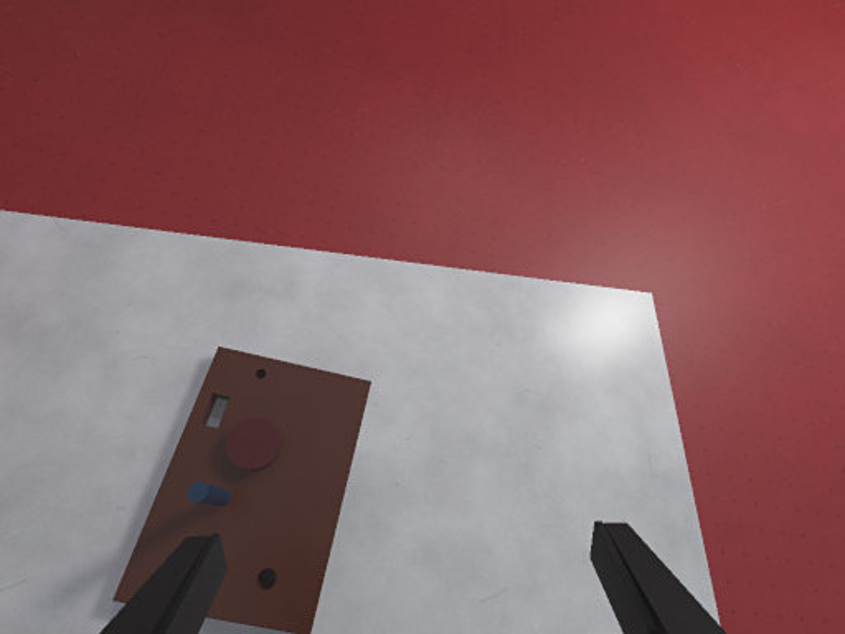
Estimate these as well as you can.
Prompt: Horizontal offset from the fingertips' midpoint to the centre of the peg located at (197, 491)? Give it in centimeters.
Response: 8.2 centimeters

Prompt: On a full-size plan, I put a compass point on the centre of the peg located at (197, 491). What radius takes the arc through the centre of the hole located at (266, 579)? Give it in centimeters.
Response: 4.7 centimeters

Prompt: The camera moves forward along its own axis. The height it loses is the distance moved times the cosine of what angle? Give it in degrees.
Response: 27 degrees

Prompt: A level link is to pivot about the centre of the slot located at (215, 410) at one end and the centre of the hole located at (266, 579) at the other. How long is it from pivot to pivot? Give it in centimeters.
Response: 9.3 centimeters

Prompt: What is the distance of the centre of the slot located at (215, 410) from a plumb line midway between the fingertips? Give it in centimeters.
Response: 11.2 centimeters

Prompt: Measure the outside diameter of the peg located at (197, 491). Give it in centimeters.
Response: 0.8 centimeters

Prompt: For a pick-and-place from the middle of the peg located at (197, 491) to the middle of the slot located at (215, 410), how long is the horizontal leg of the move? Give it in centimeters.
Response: 4.8 centimeters

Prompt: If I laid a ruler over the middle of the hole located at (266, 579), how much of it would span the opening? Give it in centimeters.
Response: 1.0 centimeters

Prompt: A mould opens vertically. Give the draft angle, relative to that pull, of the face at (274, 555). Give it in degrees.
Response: 90 degrees

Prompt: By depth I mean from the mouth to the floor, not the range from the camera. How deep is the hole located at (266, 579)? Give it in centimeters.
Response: 0.9 centimeters

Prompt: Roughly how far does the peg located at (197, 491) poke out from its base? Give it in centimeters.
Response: 4.9 centimeters

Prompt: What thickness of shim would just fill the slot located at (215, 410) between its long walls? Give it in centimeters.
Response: 1.0 centimeters

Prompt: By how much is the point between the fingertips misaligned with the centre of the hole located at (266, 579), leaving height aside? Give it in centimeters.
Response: 5.6 centimeters

